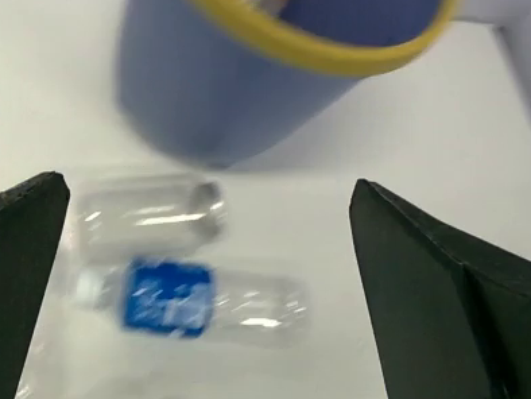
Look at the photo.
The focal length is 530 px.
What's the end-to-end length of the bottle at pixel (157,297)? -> 9.0 inches
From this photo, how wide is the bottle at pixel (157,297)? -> 2.4 inches
